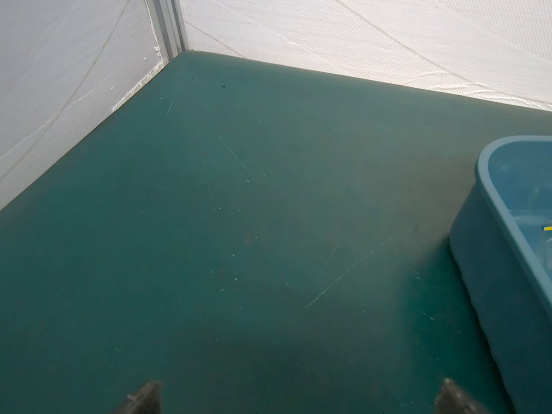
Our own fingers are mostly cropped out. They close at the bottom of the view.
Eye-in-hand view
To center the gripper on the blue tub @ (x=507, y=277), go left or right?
Right.
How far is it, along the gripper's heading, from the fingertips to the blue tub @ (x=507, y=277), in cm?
Approx. 5.5 centimetres.
